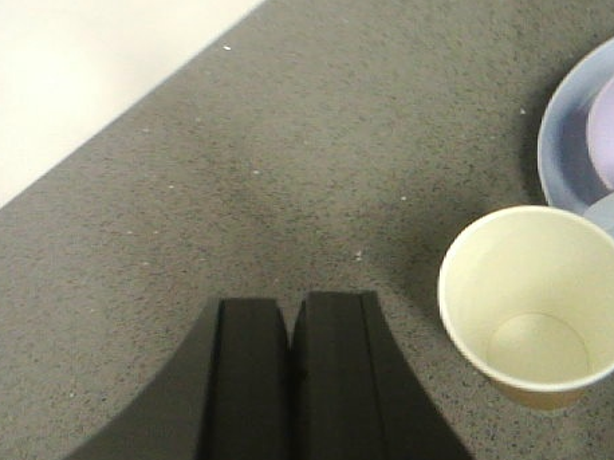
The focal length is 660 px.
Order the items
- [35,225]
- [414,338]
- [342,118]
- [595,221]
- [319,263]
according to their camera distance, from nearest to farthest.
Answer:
[595,221]
[414,338]
[319,263]
[342,118]
[35,225]

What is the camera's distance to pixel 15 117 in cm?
56.1

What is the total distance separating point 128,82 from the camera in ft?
1.994

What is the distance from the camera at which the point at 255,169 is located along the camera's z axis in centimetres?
55.2

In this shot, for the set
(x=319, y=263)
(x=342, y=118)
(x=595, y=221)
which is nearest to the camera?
(x=595, y=221)

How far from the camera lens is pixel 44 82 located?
0.555 meters

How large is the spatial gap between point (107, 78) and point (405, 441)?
56.8cm

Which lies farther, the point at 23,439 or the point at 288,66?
the point at 288,66

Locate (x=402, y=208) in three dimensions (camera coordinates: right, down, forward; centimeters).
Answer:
(7.1, -1.6, 49.6)

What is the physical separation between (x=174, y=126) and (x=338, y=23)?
17.7cm

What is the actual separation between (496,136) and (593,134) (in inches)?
3.33

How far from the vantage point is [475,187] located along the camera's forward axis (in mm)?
485

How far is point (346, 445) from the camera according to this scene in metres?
0.081

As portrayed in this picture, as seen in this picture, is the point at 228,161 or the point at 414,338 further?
the point at 228,161

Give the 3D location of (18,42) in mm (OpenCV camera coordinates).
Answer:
(-231, -150, 515)

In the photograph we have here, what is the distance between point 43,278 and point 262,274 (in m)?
0.200

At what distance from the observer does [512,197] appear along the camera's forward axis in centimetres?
47.3

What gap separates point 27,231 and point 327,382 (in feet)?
1.856

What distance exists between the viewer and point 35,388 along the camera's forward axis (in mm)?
525

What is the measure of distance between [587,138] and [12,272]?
0.471 meters

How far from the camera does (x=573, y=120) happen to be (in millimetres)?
458

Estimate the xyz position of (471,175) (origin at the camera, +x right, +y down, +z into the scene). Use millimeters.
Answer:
(121, -41, 490)
